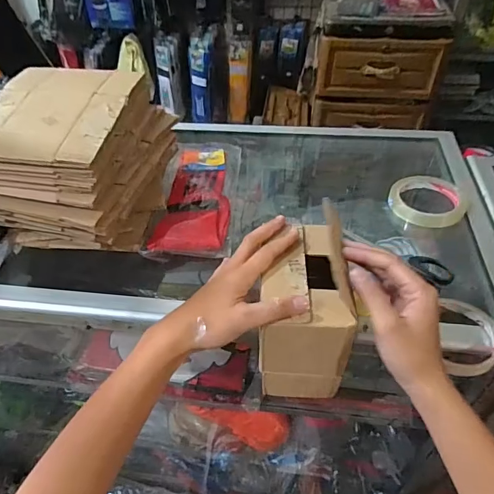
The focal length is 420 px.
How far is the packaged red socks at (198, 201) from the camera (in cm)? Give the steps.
Endpoints: (192, 146), (192, 256)
Physical size ≈ 15.6 cm
Size in the image = 256 − 146 = 110 px
Distance = focal length × physical size ÷ size in the image = 420 × 15.6 ÷ 110 = 59.6 cm
